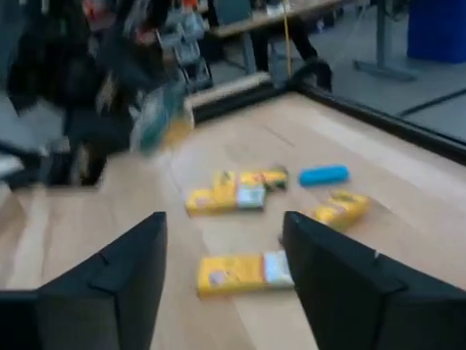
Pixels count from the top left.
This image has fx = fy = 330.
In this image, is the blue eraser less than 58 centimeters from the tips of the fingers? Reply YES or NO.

YES.

